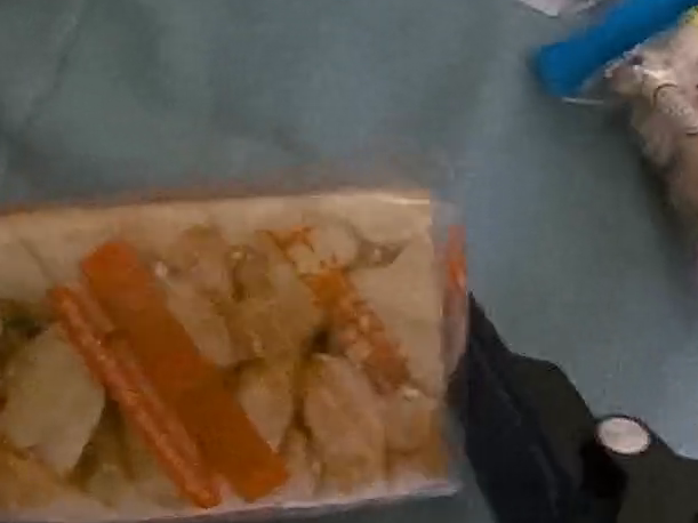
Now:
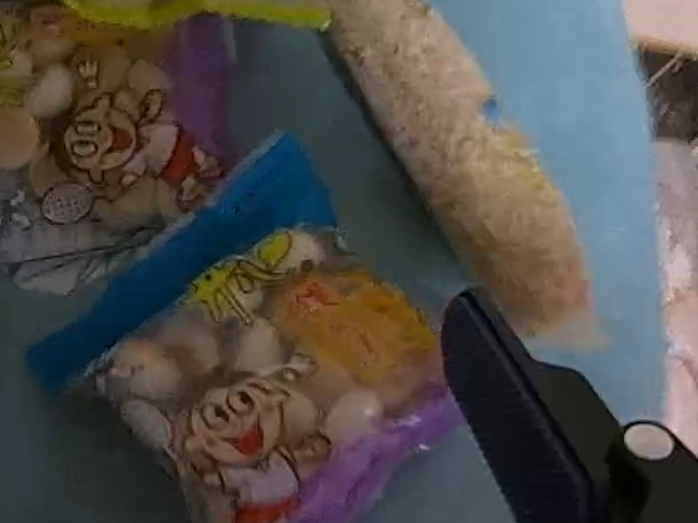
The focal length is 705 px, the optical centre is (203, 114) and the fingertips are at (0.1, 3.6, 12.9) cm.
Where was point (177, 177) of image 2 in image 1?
out of view
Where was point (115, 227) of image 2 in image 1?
out of view
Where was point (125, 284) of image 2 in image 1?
[623, 8]
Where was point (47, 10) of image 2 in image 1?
out of view
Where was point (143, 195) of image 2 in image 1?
out of view
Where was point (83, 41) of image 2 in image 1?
out of view
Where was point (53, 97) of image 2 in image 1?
out of view
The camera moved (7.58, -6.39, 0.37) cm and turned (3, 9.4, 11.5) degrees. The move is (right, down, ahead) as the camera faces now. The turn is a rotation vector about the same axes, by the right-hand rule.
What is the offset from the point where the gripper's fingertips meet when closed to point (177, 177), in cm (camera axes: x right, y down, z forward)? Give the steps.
Match in image 1: out of view, so can't triangulate
Depth ≈ 14.6 cm
Right of the camera = (x - centre x) · depth / focal length = (177 - 203) · 14.6 / 705 = -0.5 cm
Down from the camera = (y - centre y) · depth / focal length = (177 - 114) · 14.6 / 705 = 1.3 cm
Offset = (right, down, depth) - fingertips = (-0.5, 1.3, 14.6) - (0.1, 3.6, 12.9) = (-0.6, -2.3, 1.7) cm
Between the fingers? no
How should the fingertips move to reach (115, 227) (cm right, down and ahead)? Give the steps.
Match in image 1: out of view, so can't triangulate
Depth ≈ 14.4 cm
Right of the camera = (x - centre x) · depth / focal length = (115 - 203) · 14.4 / 705 = -1.8 cm
Down from the camera = (y - centre y) · depth / focal length = (227 - 114) · 14.4 / 705 = 2.3 cm
Offset = (right, down, depth) - fingertips = (-1.8, 2.3, 14.4) - (0.1, 3.6, 12.9) = (-1.9, -1.3, 1.5) cm
Between the fingers? no
